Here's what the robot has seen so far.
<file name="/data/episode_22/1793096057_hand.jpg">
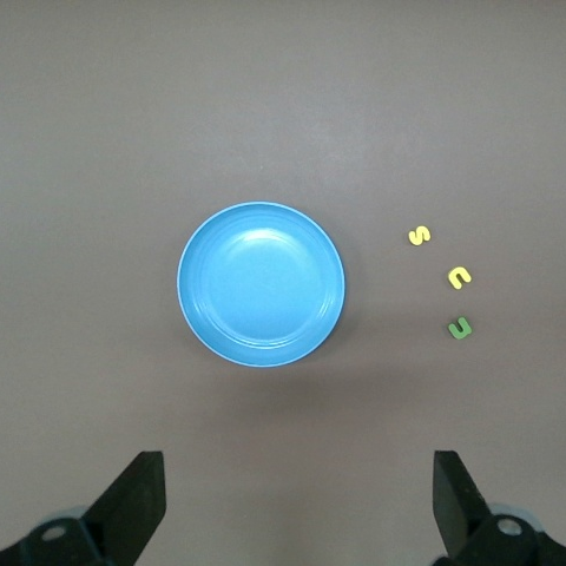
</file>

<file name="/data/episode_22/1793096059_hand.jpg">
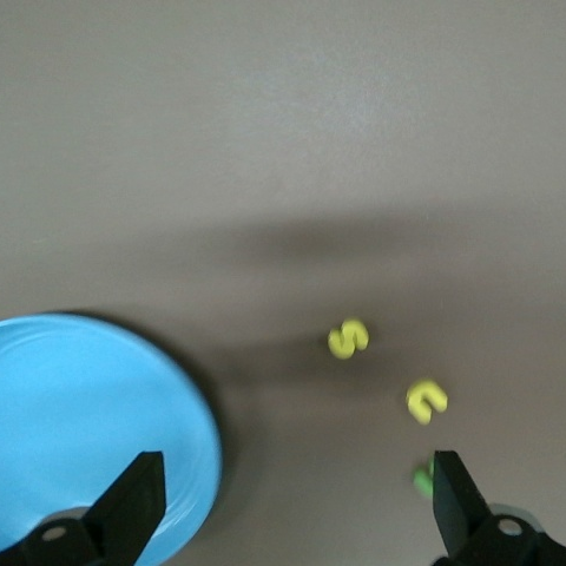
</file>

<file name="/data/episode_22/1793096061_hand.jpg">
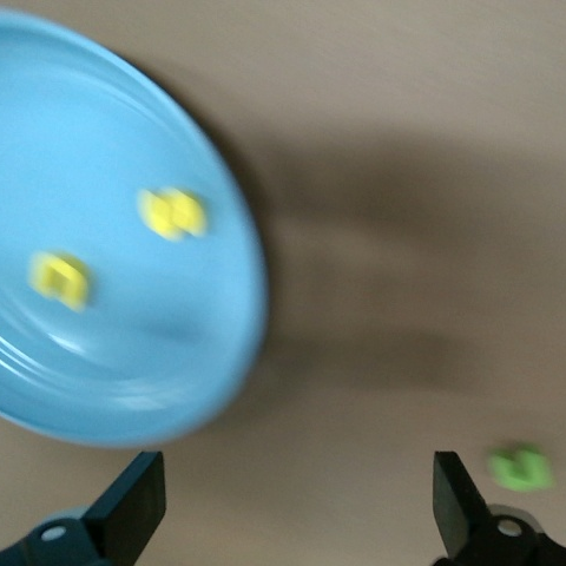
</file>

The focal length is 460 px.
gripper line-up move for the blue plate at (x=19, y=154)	Left 12.9 cm and up 11.9 cm
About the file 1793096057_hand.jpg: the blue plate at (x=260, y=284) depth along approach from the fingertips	39.9 cm
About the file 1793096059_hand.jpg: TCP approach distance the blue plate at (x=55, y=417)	14.5 cm
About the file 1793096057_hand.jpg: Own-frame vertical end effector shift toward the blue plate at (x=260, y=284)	Up
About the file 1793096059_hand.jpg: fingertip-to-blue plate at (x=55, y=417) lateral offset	Left 17.8 cm
